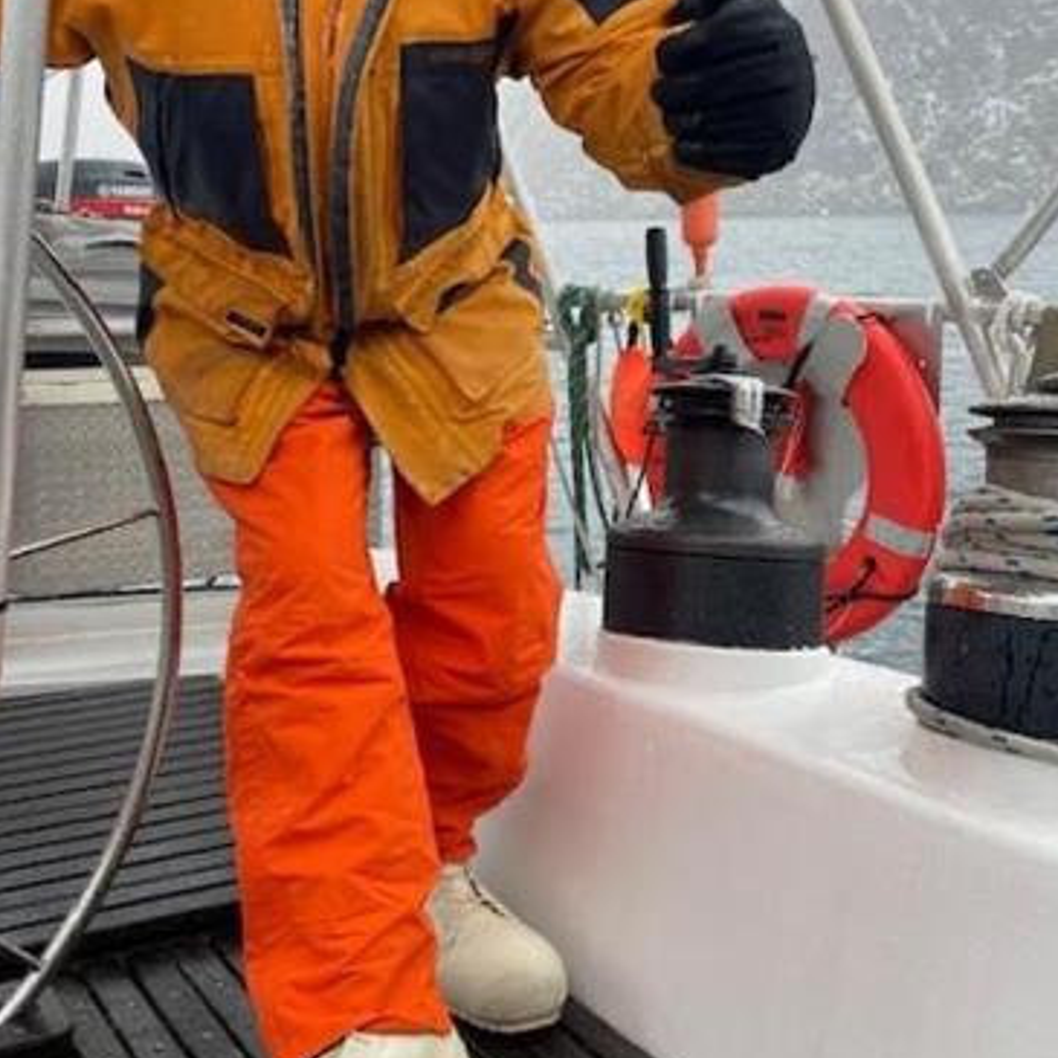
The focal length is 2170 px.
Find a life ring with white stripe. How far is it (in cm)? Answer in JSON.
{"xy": [876, 421], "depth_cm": 338.9}
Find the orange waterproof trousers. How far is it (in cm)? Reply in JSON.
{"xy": [372, 717], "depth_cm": 195.7}
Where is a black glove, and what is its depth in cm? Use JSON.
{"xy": [734, 71], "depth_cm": 196.3}
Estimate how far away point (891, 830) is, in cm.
185.7
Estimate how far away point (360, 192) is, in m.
2.037
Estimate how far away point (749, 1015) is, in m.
1.986
